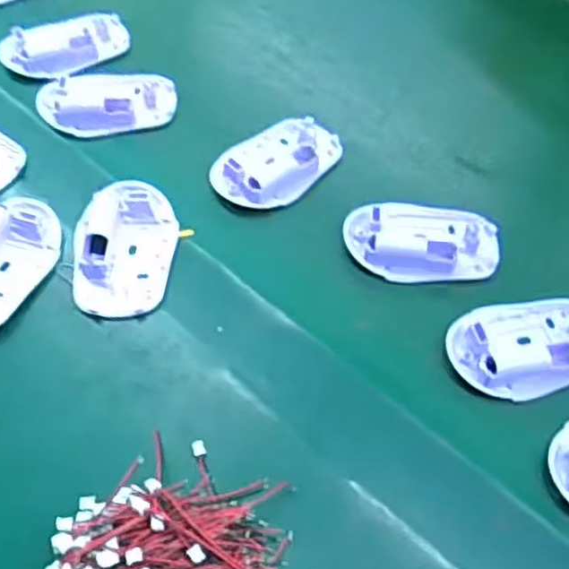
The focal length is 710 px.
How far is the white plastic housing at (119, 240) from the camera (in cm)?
44.3
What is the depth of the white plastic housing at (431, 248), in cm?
45.4
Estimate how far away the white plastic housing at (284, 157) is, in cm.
48.8
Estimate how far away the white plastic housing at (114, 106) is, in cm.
51.6
